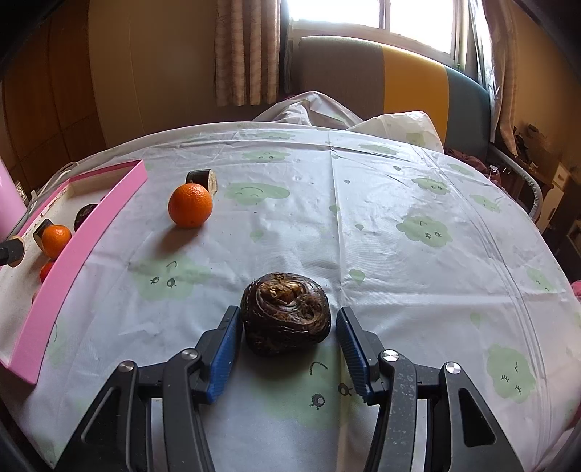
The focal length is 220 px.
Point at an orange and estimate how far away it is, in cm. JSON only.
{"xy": [190, 200], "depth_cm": 16.3}
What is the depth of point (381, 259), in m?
0.159
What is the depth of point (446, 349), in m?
0.105
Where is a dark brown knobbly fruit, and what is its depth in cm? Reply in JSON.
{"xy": [285, 312], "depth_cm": 10.2}
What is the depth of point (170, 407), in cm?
4.7
